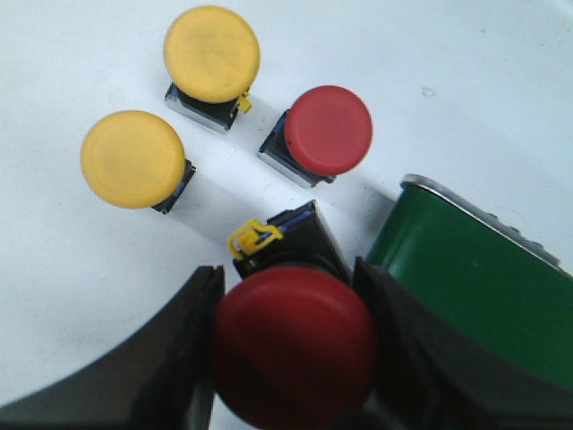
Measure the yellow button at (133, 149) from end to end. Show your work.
Actual size ≈ 3.7 cm
Edges: (133, 111), (133, 207)
Apparent size = 207 − 111 = 96 px
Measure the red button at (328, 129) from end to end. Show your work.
Actual size ≈ 3.8 cm
Edges: (297, 161), (359, 99)
Apparent size = √((359 − 297)² + (161 − 99)²) = 88 px
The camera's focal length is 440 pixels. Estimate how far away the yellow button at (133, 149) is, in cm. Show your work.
Distance = focal length × actual size / apparent size = 440 × 3.7 / 96 = 17.0 cm
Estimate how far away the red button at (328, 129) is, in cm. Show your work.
Distance = focal length × actual size / apparent size = 440 × 3.8 / 88 = 19.0 cm
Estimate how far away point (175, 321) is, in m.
0.09
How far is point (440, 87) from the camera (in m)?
0.28
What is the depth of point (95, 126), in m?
0.17
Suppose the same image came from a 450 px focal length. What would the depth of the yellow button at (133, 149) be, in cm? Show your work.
Distance = focal length × actual size / apparent size = 450 × 3.7 / 96 = 17.3 cm
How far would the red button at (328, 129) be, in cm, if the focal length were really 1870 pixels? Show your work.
Distance = focal length × actual size / apparent size = 1870 × 3.8 / 88 = 80.8 cm
